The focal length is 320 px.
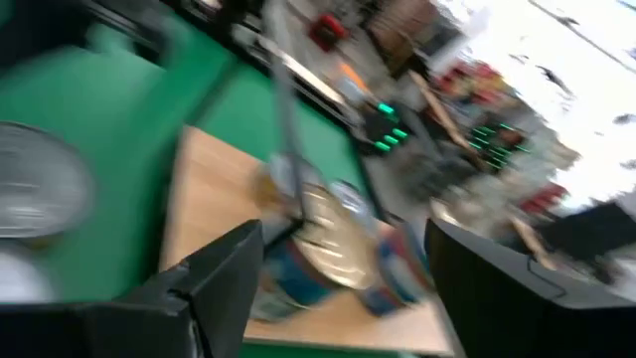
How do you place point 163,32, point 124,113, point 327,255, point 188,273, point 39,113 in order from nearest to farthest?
point 188,273 < point 163,32 < point 327,255 < point 39,113 < point 124,113

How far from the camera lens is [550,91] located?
3.492m

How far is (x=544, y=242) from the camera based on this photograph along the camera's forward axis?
96.39 inches

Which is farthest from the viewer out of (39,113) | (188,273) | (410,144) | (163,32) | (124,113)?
(410,144)

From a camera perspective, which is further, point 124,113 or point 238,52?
point 238,52

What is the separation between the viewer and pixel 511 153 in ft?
10.164

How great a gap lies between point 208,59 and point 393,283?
0.440 metres

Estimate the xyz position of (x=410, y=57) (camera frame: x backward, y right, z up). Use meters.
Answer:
(-4.174, 1.216, 1.571)

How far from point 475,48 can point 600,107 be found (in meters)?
1.488

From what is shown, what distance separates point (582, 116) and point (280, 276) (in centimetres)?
418.7

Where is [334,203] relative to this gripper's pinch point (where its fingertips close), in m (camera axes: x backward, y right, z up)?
(-0.168, 0.004, -0.003)

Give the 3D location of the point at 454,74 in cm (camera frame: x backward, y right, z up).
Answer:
(-387.7, 165.9, 125.7)

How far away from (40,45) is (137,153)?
0.513 feet

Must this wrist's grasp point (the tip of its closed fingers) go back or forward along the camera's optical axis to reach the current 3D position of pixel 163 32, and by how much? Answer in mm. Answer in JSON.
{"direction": "forward", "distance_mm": 69}

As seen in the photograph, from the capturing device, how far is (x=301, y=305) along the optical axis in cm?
23.2

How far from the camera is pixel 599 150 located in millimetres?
3170

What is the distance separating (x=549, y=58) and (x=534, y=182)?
154.4cm

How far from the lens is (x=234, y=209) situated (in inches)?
11.64

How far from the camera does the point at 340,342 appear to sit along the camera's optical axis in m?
0.306

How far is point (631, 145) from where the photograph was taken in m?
3.038

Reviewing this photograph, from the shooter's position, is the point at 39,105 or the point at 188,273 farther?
the point at 39,105

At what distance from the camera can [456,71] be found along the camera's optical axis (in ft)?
12.699

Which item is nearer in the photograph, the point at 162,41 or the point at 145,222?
the point at 162,41

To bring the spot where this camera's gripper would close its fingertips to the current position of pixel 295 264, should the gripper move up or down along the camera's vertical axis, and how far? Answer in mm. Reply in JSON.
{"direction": "down", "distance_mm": 39}

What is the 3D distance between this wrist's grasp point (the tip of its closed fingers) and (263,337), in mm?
173

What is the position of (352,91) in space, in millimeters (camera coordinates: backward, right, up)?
(-3333, 362, 891)

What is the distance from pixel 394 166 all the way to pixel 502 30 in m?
2.218
